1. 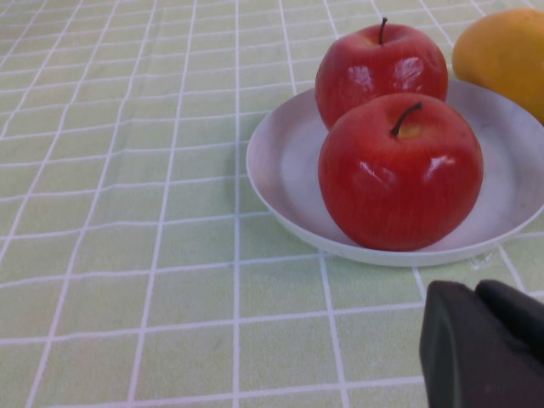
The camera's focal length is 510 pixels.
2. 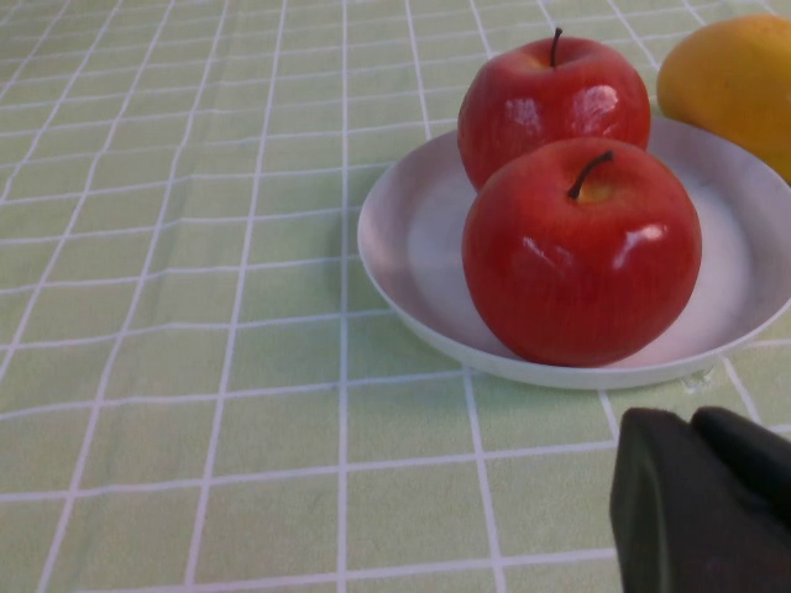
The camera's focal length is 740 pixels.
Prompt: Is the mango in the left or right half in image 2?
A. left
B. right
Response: B.

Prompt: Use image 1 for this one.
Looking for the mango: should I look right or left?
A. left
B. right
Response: B.

